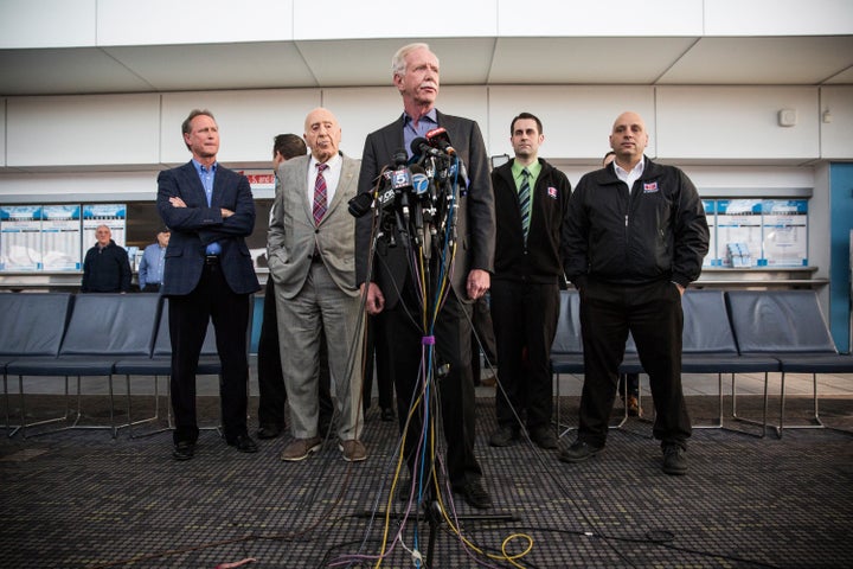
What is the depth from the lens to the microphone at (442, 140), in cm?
175.6
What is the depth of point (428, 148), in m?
1.744
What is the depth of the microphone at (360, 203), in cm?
176.1
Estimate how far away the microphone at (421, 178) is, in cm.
163.4
